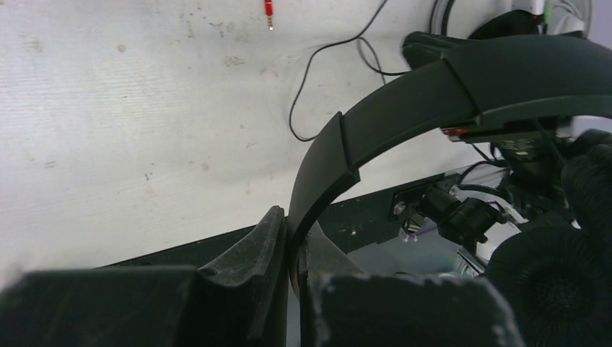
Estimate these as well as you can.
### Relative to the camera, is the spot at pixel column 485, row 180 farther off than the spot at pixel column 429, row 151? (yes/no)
yes

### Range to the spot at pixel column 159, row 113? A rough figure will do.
31 centimetres

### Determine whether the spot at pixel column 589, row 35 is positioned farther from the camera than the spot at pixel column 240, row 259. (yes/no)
yes

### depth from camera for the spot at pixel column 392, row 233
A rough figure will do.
65 centimetres

